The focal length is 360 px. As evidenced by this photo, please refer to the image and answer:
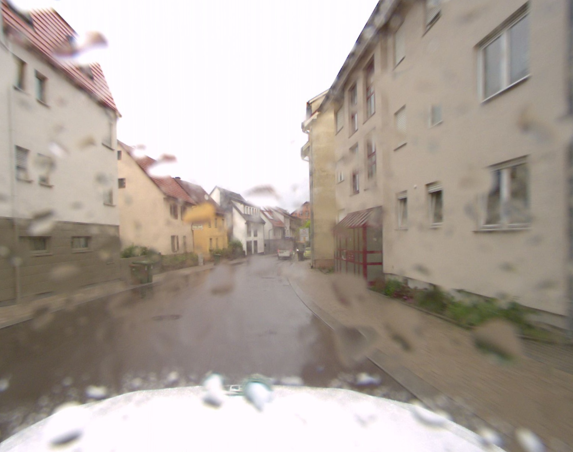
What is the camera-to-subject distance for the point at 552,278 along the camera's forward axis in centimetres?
689

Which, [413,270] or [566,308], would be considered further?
[413,270]

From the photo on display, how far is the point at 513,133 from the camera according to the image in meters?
7.81

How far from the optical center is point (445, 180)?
10176mm

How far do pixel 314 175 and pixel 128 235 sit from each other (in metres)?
15.1

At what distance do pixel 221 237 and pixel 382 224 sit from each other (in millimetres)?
33777

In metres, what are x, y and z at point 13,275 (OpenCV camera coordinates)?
(-8.47, 1.50, 10.05)

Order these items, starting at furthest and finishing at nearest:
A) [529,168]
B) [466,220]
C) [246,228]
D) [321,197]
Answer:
[246,228] → [321,197] → [466,220] → [529,168]

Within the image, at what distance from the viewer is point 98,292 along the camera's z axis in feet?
41.6

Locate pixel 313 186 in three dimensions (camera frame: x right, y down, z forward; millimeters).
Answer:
(1675, -2719, 26764)

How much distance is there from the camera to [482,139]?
8765 mm

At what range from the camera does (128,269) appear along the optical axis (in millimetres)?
19115

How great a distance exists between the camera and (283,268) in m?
48.2

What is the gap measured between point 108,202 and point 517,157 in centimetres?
1668

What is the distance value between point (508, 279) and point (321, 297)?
471 cm

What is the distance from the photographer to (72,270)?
525 inches

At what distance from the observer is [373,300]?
10.1 m

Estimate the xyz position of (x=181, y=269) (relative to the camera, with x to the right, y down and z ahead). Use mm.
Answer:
(-8200, 3300, 26782)

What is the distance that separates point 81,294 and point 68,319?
5.16 ft

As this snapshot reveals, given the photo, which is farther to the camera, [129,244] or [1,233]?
[129,244]

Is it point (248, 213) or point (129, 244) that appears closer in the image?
point (129, 244)

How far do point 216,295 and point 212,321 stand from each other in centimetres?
425

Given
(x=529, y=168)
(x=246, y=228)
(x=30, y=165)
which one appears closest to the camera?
(x=529, y=168)
